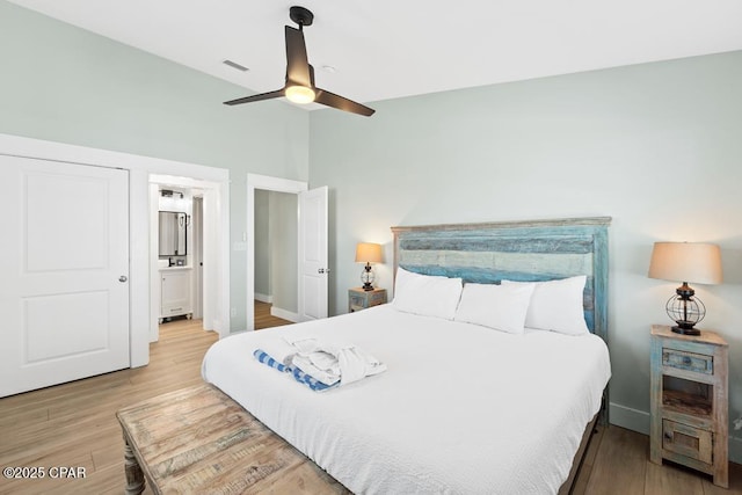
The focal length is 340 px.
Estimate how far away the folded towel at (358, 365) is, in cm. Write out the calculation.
Edge pixels: (338, 366), (386, 366)
True span ≈ 23.4 cm
Span in pixels = 386 − 338 = 48 px
Depth = focal length × true span ÷ span in pixels = 340 × 23.4 ÷ 48 = 165.7 cm
